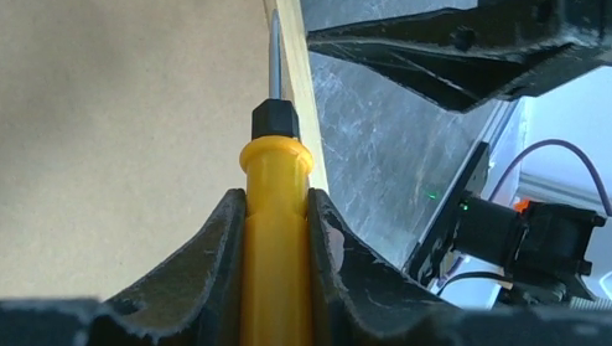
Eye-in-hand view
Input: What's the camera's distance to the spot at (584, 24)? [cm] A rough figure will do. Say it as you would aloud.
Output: sixteen centimetres
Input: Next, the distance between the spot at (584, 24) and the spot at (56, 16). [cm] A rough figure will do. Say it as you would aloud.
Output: fifteen centimetres
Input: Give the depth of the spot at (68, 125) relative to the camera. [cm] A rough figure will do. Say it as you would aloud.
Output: sixteen centimetres
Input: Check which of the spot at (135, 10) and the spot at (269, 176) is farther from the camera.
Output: the spot at (135, 10)
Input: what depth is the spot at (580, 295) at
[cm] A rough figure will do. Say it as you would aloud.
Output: fifty-one centimetres
